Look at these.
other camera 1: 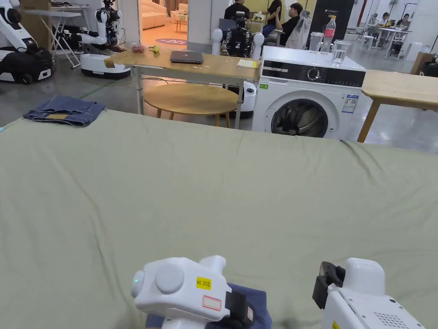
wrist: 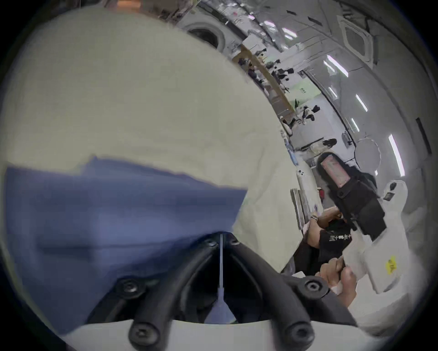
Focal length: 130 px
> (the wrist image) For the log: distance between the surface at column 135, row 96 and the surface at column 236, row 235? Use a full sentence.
The direct distance between the surface at column 135, row 96 and the surface at column 236, row 235 works out to 239 mm.
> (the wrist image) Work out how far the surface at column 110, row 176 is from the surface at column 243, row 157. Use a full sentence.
The straight-line distance between the surface at column 110, row 176 and the surface at column 243, row 157 is 234 mm.
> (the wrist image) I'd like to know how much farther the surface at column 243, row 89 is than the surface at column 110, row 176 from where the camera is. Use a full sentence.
Relative to the surface at column 110, row 176, the surface at column 243, row 89 is further back by 404 mm.
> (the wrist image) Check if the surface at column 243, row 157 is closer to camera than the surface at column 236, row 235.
No.
